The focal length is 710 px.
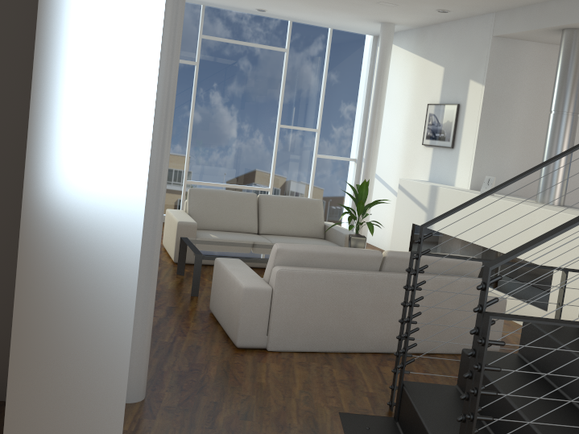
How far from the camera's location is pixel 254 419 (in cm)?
287

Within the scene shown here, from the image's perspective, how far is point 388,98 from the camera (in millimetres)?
8008

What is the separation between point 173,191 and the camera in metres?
7.99

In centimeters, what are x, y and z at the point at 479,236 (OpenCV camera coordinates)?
(150, 15, 560)

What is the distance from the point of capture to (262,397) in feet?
10.2

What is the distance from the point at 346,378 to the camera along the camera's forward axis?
348 centimetres

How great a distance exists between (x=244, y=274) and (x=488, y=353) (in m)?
1.47

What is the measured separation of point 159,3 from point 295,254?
9.89 ft

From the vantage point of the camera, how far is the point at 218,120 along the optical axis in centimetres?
804

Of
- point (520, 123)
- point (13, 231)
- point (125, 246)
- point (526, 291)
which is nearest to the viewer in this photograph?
point (125, 246)

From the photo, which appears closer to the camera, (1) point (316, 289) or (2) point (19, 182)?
(2) point (19, 182)

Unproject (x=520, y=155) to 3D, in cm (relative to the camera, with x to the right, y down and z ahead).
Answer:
(206, -55, 631)

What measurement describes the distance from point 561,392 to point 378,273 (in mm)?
1445

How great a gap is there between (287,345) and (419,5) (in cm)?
375

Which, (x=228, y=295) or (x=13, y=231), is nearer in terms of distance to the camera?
(x=13, y=231)

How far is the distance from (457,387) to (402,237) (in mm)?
3846

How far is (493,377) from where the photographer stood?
105 inches

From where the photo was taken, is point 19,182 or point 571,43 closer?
point 19,182

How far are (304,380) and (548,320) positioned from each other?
158 centimetres

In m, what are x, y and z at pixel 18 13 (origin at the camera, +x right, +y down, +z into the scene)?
(-0.98, -0.74, 2.60)

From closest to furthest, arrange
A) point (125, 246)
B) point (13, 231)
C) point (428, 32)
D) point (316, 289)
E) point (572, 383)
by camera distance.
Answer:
1. point (125, 246)
2. point (572, 383)
3. point (13, 231)
4. point (316, 289)
5. point (428, 32)

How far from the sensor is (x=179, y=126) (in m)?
7.91

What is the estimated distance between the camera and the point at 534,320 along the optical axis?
2006mm
